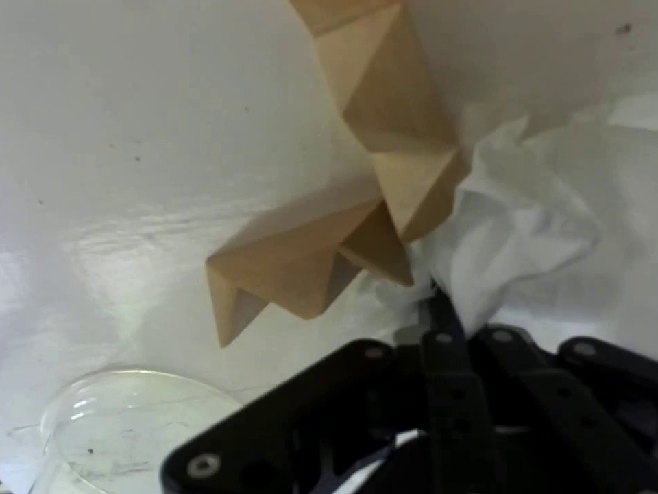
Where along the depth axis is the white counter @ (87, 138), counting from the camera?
I'd estimate 147mm.
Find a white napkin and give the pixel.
(518, 226)
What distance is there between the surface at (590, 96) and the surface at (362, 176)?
About 66mm apart.
